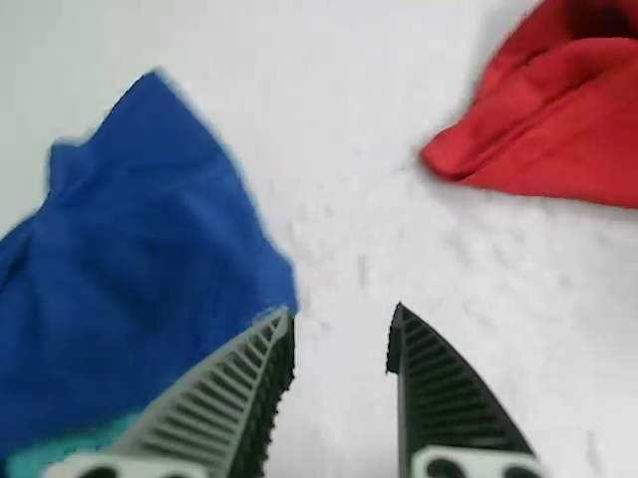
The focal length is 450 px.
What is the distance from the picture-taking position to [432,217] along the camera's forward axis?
28.2 cm

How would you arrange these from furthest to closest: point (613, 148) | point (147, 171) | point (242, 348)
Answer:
point (147, 171)
point (613, 148)
point (242, 348)

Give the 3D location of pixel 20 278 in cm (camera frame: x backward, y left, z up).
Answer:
(-28.5, 18.9, -2.4)

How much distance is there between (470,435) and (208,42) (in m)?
0.320

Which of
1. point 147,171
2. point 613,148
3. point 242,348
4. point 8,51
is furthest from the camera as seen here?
point 8,51

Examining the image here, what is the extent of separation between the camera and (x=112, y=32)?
0.346m

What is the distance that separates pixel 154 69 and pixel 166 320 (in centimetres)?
18.7

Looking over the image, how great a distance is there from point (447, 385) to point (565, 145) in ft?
0.731

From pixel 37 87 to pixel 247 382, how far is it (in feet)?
1.211

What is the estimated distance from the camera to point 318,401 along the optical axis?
0.962 ft

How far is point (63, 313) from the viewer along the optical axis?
27.3 cm

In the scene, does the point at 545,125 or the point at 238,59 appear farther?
the point at 238,59

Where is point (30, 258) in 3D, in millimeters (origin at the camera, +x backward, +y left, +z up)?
(-279, 179, -12)

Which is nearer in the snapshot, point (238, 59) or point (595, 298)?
point (595, 298)

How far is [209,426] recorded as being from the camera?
0.086 meters

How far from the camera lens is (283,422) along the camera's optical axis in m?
0.298

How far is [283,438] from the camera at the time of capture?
298 mm

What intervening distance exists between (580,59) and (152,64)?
28.6 centimetres

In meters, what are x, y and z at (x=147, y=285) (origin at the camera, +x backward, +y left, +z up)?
(-0.279, 0.107, -0.028)

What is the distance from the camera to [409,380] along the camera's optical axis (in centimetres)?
9.8

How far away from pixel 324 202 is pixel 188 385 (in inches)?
8.42

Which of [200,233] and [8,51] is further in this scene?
[8,51]

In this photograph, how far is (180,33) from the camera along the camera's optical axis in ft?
1.088
